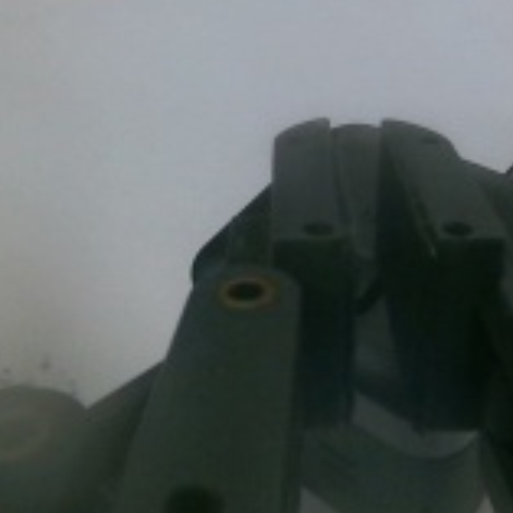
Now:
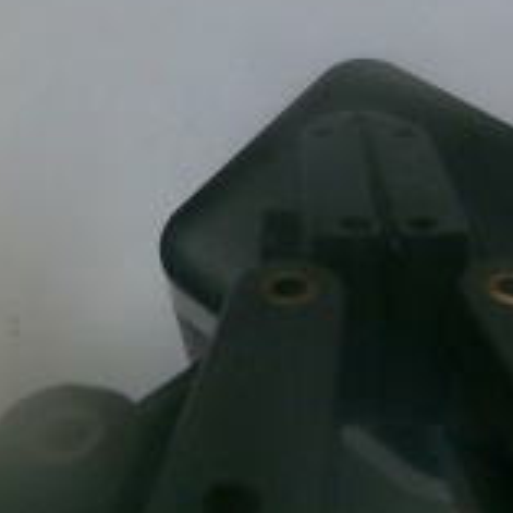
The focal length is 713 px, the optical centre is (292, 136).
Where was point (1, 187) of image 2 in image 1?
[57, 275]
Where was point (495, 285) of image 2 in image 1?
on the gripper
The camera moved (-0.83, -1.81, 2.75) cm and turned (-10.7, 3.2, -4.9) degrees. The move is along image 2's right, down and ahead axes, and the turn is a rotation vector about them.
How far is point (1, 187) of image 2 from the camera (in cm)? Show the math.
In image 1: (57, 275)
Lens distortion: small
Corrected for the turn = (57, 275) rotated by (10.7, -3.2, 4.9) degrees = (11, 119)
Disparity in y = 119 - 187 = -68 px
Pixels from centre = 119 - 136 = -17 px
Depth = (focal length × move down - pixels from centre × move ahead) / disparity = (713 × (-1.81) - (-17) × 2.75) / (-68) = (-1290.53 - (-46.75)) / (-68) = -1243.78 / (-68) = 18.3 cm
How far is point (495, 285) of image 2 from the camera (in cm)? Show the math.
In image 1: it moves with the camera, so can't triangulate
Depth ≈ 7.1 cm
